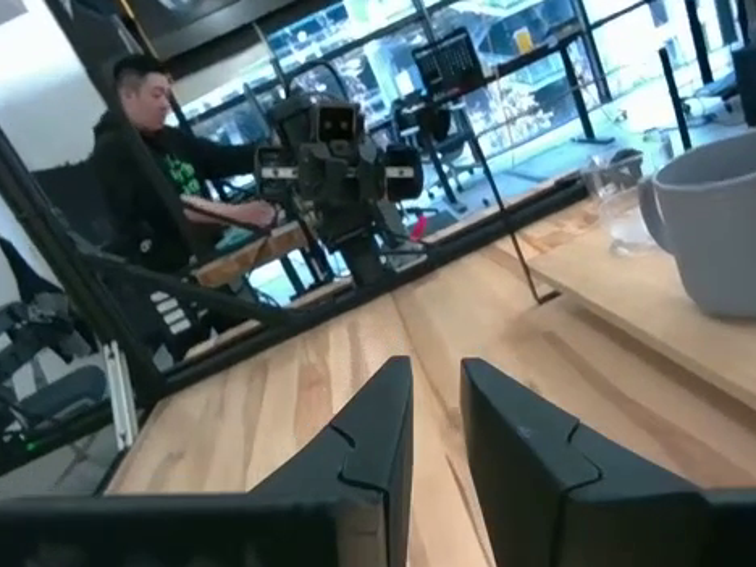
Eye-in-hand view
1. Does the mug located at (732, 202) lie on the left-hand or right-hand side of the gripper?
Right.
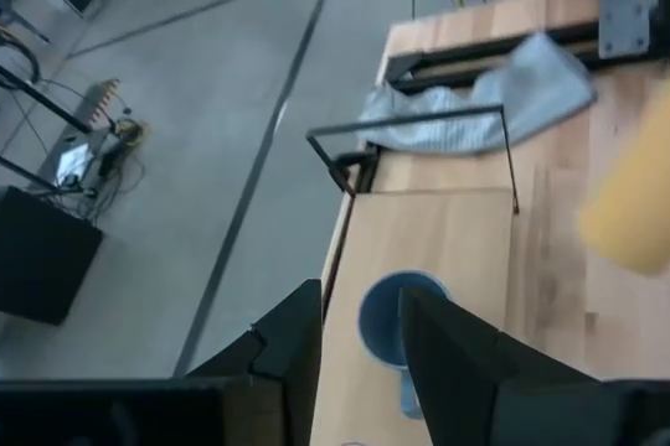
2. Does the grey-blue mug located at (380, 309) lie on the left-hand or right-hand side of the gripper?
Right.
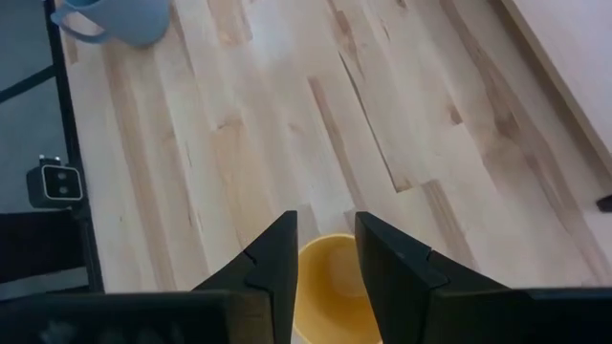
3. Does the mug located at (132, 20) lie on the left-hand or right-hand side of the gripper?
Left.
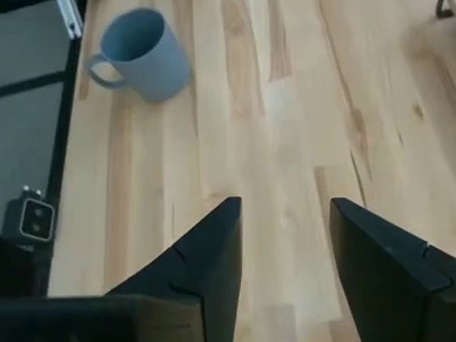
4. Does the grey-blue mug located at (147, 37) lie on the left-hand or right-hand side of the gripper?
Left.
